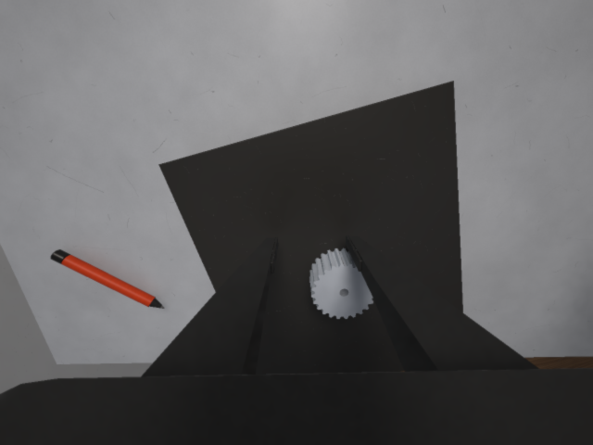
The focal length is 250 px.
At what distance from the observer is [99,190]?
0.689 feet

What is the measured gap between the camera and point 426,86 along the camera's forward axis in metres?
0.184

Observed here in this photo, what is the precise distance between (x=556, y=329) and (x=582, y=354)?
0.055 metres

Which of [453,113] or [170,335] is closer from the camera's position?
[453,113]

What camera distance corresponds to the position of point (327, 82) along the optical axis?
0.599 feet

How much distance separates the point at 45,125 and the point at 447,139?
296 millimetres

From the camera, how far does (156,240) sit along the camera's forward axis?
22.6 centimetres

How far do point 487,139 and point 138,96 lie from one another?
0.897 ft

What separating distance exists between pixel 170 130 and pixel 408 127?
17.5cm

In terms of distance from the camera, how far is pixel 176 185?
16.8 cm

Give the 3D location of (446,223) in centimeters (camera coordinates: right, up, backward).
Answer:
(10.8, -0.1, -17.8)

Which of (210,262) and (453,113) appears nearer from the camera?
(453,113)

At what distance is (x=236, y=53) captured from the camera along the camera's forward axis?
0.578 feet

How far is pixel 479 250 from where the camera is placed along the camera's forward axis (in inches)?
9.07

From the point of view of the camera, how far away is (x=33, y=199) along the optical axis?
213mm

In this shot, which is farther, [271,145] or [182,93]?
[182,93]

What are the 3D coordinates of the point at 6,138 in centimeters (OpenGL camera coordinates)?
(-23.0, 6.7, -19.6)
